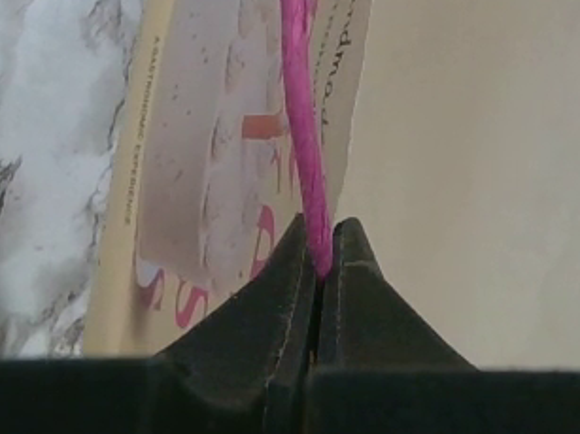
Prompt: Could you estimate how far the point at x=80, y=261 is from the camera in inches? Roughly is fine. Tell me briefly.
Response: I'd say 16 in.

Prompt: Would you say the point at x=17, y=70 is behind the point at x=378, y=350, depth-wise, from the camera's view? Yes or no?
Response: yes

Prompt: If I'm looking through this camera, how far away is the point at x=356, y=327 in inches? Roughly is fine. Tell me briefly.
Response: Close to 4 in.

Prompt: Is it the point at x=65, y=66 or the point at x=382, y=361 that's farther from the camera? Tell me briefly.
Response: The point at x=65, y=66 is more distant.

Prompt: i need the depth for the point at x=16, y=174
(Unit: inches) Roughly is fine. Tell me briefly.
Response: Its depth is about 16 in.

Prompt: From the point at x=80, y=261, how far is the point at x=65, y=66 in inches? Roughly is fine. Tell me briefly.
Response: Roughly 4 in.

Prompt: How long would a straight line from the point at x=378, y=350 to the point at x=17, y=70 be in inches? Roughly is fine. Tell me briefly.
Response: About 15 in.

